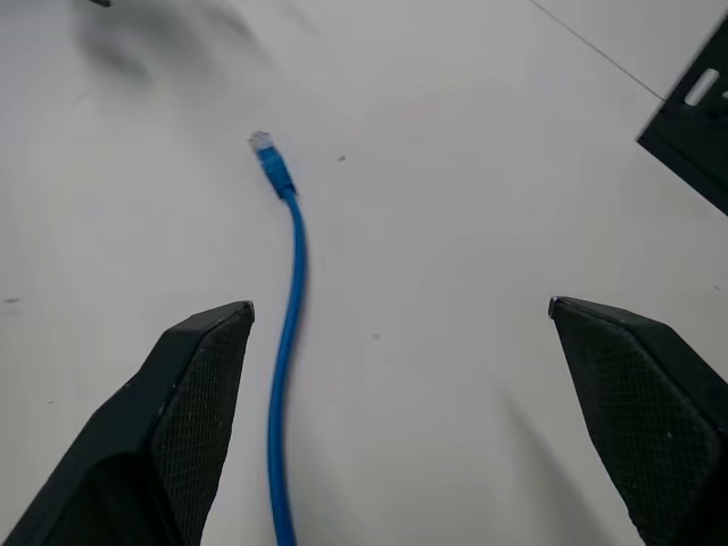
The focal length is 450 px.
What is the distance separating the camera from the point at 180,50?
0.28 meters

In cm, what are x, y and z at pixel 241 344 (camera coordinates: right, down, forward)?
(-2.5, 1.5, 9.5)

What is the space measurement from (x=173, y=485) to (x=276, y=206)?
0.528ft

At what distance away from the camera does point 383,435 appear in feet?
0.50

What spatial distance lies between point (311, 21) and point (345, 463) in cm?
28.7

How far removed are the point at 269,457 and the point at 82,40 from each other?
28.2cm

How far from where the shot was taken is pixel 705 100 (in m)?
0.23

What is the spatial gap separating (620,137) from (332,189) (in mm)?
181

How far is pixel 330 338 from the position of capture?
0.560 feet

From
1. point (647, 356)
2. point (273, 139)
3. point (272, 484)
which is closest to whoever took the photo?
point (647, 356)

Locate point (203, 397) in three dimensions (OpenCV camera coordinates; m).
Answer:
(-0.025, 0.020, 0.072)

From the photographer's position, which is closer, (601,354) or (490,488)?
(601,354)

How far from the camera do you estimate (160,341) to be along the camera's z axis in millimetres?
73

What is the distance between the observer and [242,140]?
23.6 centimetres

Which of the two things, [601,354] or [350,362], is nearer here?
[601,354]

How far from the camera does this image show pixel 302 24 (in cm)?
30.4

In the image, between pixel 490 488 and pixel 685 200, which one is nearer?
pixel 490 488

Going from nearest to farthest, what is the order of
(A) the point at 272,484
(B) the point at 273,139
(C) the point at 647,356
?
(C) the point at 647,356
(A) the point at 272,484
(B) the point at 273,139

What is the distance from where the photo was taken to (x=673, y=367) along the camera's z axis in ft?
0.22

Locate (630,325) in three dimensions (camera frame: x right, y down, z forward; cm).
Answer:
(4.6, 0.9, 7.6)

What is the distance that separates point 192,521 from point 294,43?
29.2 cm

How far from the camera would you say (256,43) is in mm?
288

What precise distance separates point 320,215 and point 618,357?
0.15 meters
